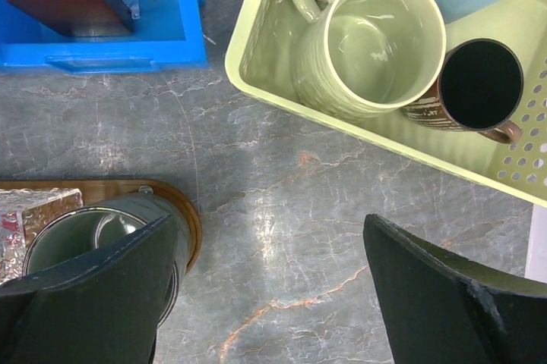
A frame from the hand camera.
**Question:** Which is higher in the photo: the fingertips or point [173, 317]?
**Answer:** the fingertips

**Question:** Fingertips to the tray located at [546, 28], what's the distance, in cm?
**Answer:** 36.9 centimeters

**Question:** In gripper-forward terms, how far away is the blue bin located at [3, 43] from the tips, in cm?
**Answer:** 13.5 centimeters

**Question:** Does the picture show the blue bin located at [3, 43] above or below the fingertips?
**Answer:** above

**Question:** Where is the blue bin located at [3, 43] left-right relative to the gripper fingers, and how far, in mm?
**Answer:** 185 millimeters left

